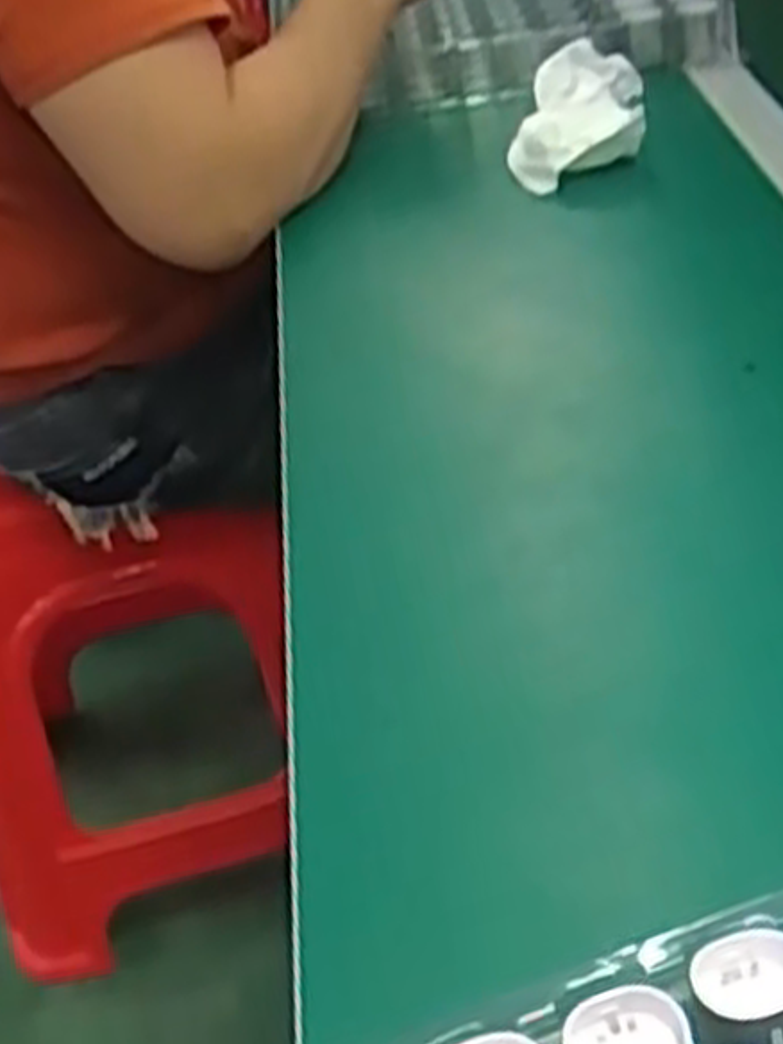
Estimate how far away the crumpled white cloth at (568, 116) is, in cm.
92.4
